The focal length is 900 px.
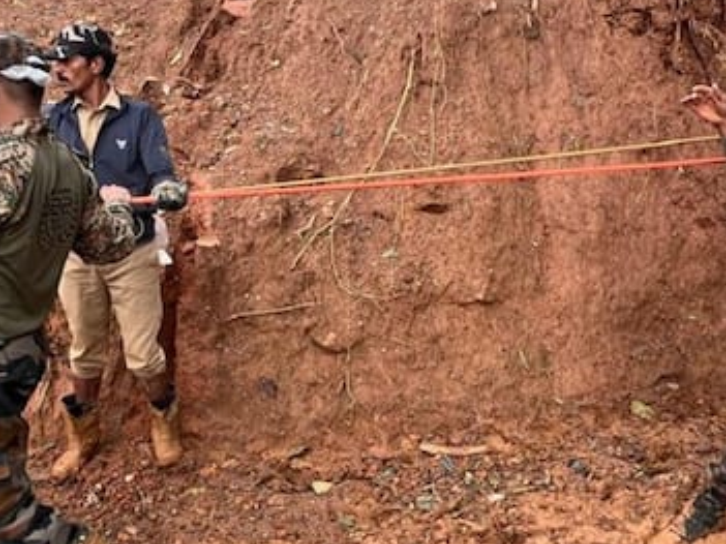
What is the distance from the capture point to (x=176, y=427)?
13.4ft

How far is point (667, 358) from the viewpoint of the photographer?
166 inches

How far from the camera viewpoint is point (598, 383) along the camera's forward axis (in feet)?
13.7

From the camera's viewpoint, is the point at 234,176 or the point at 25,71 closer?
the point at 25,71

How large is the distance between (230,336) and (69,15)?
2.49 meters

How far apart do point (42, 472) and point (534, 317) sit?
7.50 ft

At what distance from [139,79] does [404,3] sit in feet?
4.90

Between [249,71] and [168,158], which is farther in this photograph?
[249,71]

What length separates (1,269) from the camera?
262 cm

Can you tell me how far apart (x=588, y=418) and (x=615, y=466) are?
345 mm

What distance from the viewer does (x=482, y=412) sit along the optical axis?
163 inches

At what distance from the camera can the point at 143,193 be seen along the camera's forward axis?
12.0ft

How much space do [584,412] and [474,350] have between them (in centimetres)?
58

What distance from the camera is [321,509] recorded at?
3.72m

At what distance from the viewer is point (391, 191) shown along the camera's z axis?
4.41 meters

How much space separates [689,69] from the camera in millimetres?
4440

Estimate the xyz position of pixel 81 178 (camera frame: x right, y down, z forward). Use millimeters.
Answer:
(-824, -277, 2762)

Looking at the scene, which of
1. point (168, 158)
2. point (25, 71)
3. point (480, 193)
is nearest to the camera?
point (25, 71)

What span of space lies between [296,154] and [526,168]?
1.13 metres

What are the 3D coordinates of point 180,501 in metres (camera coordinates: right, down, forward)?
(-0.75, 0.95, 3.88)

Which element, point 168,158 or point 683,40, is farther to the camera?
point 683,40

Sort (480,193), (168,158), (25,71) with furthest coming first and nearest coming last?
(480,193) > (168,158) > (25,71)

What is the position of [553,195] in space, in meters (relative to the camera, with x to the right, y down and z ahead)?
(0.93, -0.37, 4.32)
